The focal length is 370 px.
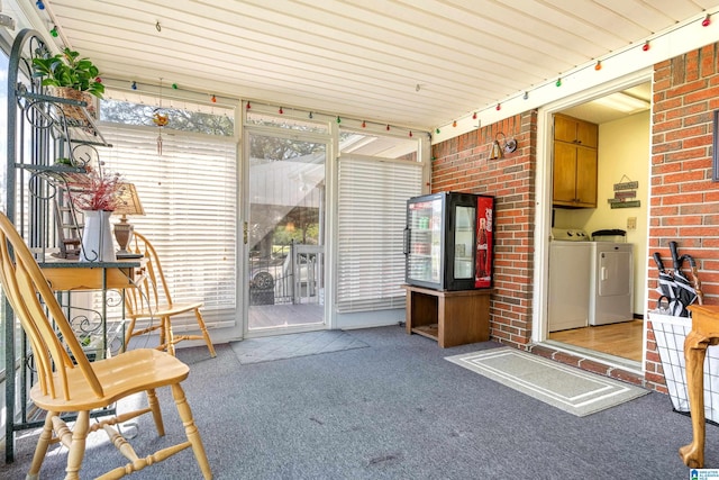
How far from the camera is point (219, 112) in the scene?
357 cm

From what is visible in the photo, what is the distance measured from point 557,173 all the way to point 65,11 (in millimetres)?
4654

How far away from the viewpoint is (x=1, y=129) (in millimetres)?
1822

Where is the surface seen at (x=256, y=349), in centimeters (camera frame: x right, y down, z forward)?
(-92, 98, 330)

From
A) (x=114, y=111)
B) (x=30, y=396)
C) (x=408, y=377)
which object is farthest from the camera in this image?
(x=114, y=111)

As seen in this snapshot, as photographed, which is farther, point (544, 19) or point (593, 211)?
point (593, 211)

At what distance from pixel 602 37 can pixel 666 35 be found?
375 mm

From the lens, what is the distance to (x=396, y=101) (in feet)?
12.1

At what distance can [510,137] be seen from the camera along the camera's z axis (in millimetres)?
3510

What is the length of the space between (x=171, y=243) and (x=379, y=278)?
7.13ft

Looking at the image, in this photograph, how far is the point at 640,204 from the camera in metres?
4.35

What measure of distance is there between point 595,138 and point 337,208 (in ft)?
11.4

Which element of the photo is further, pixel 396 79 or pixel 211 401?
pixel 396 79

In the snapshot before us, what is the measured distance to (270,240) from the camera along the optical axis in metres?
3.75

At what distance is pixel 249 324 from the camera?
3695 mm

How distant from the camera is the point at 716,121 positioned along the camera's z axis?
2.18 metres

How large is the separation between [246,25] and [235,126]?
128 centimetres

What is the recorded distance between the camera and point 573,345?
3.28m

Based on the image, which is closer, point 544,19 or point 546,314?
point 544,19

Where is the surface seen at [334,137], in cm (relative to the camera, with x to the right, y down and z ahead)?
(-28, -111, 402)

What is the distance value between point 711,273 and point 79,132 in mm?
4464

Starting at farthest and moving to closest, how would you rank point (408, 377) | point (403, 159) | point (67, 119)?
point (403, 159)
point (408, 377)
point (67, 119)

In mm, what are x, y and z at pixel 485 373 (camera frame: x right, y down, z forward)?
(939, 993, 2740)
